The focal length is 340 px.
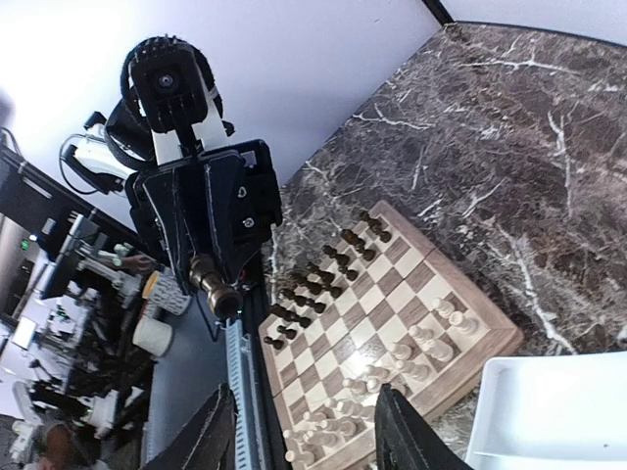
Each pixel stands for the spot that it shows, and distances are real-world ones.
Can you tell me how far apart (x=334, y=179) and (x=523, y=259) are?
426 millimetres

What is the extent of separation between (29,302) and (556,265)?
4155mm

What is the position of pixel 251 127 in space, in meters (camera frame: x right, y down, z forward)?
(-0.130, -0.262, 0.782)

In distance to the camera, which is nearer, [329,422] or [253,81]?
[329,422]

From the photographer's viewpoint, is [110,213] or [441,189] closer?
[441,189]

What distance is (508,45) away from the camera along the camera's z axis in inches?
18.03

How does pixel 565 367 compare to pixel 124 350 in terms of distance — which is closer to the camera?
pixel 565 367

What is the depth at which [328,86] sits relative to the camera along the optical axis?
30.07 inches

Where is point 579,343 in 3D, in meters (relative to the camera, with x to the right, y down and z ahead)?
(0.235, 0.092, 0.210)

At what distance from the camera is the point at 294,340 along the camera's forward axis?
457 mm

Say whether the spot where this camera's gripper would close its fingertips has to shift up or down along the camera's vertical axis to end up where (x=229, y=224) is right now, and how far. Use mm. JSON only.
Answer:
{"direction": "up", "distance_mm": 57}

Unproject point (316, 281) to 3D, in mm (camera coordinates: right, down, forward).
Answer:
(18, 68, 492)

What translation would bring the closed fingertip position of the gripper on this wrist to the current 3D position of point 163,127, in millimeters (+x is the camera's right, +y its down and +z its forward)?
(-81, -113, 79)

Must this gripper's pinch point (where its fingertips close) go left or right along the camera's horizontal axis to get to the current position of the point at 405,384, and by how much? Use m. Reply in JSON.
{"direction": "right", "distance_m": 0.098}

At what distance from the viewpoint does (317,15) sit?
66.5cm

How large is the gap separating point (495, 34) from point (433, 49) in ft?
0.558

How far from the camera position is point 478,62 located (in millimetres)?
501

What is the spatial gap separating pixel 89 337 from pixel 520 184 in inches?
151.21

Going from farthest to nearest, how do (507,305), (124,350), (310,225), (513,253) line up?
(124,350), (310,225), (513,253), (507,305)

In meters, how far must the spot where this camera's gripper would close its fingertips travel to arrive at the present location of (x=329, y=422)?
0.280

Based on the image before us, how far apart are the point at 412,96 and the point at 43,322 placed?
12.542ft

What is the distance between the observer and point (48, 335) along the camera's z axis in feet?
8.666

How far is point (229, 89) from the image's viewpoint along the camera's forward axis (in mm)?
721

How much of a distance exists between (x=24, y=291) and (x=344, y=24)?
4.270m

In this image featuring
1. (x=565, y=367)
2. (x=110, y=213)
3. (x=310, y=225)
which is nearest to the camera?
(x=565, y=367)

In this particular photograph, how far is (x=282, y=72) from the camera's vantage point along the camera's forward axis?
0.726m

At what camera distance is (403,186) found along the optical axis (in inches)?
19.56
